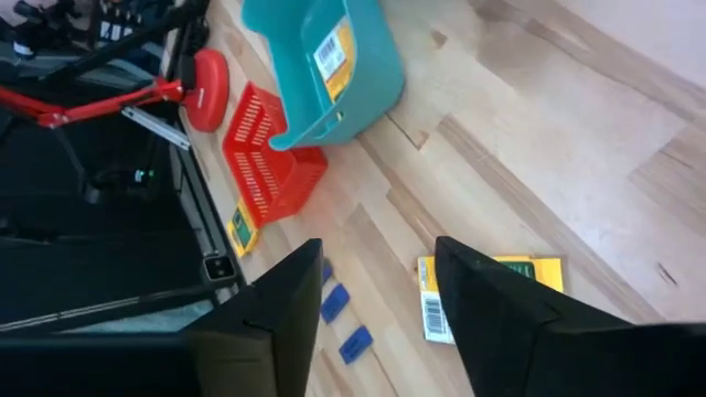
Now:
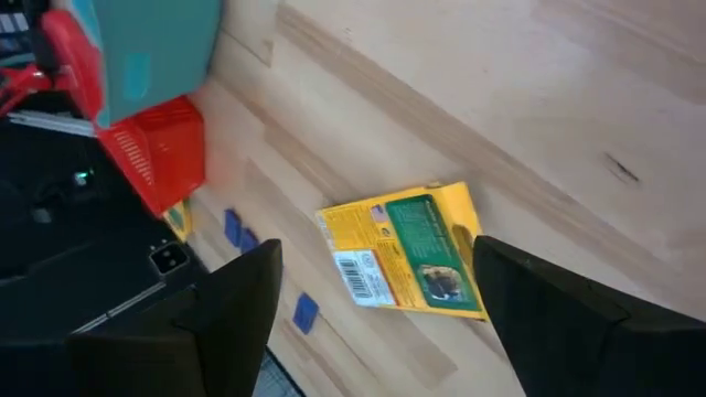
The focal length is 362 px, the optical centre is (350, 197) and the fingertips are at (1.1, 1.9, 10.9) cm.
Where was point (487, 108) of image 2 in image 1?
[585, 220]
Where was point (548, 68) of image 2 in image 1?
[632, 208]
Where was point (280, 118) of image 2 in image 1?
[412, 185]
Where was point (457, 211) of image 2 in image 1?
[548, 276]
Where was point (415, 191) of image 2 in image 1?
[520, 258]
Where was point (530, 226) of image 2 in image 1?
[596, 297]
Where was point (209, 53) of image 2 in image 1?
[367, 125]
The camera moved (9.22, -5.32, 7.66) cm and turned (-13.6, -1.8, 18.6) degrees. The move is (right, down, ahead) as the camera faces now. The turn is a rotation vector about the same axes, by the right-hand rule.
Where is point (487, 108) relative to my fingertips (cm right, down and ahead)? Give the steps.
Same point in image 1: (585, 220)
Lens distortion: small
With the camera's turn undone = (585, 220) rotated by (13.6, 1.8, -18.6) degrees = (591, 51)
Parallax in x = 591 − 487 = 104 px
Pixels from centre = 591 − 350 = 241 px
Depth = (focal length × move right − pixels from centre × move ahead) ÷ parallax = (362 × 9.22 − 241 × 7.66) ÷ 104 = (3337.64 − 1846.06) ÷ 104 = 1491.58 ÷ 104 = 14.3 cm
Right of the camera = (x − centre x) × depth ÷ focal length = (487 − 350) × 14.3 ÷ 362 = 5.4 cm
Down from the camera = (y − centre y) × depth ÷ focal length = (108 − 197) × 14.3 ÷ 362 = -3.5 cm
From the fingertips = (right, down, depth) − fingertips = (5.4, -3.5, 14.3) − (1.1, 1.9, 10.9) = (4.3, -5.4, 3.4) cm
If I closed now, would that point be between the fingertips? no
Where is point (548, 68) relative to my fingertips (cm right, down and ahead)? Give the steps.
Same point in image 1: (632, 208)
Lens distortion: small
With the camera's turn undone = (632, 208) rotated by (13.6, 1.8, -18.6) degrees = (640, 20)
Parallax in x = 640 − 548 = 92 px
Pixels from centre = 640 − 350 = 290 px
Depth = (focal length × move right − pixels from centre × move ahead) ÷ parallax = (362 × 9.22 − 290 × 7.66) ÷ 92 = (3337.64 − 2221.4) ÷ 92 = 1116.24 ÷ 92 = 12.1 cm
Right of the camera = (x − centre x) × depth ÷ focal length = (548 − 350) × 12.1 ÷ 362 = 6.6 cm
Down from the camera = (y − centre y) × depth ÷ focal length = (68 − 197) × 12.1 ÷ 362 = -4.3 cm
From the fingertips = (right, down, depth) − fingertips = (6.6, -4.3, 12.1) − (1.1, 1.9, 10.9) = (5.5, -6.2, 1.2) cm
If I closed now, would that point be between the fingertips? no
